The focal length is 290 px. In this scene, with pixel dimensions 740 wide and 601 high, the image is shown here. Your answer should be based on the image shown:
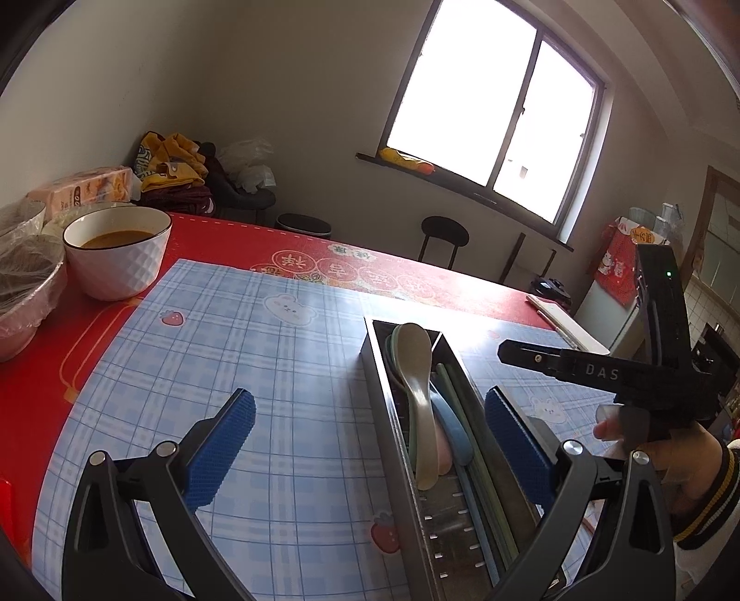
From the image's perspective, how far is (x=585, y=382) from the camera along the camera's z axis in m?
0.123

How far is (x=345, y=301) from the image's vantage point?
0.384m

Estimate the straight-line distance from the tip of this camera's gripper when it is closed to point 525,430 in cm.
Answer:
7.5

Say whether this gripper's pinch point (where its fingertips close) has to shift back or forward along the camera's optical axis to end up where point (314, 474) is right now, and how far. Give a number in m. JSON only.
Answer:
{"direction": "forward", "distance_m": 0.038}

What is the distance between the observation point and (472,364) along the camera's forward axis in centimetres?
34.9

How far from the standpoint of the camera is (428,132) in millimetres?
1242

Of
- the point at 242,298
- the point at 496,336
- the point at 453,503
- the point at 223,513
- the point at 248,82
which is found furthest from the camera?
the point at 248,82

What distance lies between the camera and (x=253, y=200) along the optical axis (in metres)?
0.898

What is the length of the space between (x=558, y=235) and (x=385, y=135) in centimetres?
140.4

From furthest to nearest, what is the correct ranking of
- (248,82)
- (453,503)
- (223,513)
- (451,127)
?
1. (451,127)
2. (248,82)
3. (453,503)
4. (223,513)

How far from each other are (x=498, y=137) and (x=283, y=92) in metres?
1.166

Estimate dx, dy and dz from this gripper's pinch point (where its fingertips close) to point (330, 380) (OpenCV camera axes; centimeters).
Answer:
(-3.4, 3.2, 12.1)

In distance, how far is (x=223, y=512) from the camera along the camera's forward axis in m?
0.121

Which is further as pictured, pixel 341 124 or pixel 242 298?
pixel 341 124

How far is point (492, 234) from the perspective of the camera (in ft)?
4.749

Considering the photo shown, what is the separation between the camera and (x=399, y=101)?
108.3 centimetres

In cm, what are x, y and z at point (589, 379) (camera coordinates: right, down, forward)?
(12.5, 4.1, 12.1)

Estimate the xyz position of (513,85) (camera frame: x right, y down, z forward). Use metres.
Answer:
(0.847, -1.290, 1.111)

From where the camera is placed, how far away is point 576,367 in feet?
0.425

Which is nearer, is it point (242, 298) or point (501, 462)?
point (501, 462)

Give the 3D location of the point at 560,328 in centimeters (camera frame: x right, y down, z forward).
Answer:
(47.0, 5.0, 57.8)

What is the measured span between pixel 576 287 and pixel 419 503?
2289 mm

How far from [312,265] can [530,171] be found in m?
1.682

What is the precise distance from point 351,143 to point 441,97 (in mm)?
586

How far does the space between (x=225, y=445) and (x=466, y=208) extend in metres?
1.494

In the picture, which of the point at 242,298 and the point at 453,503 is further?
the point at 242,298

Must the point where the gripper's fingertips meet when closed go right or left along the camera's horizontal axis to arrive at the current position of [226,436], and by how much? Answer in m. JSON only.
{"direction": "left", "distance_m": 0.048}
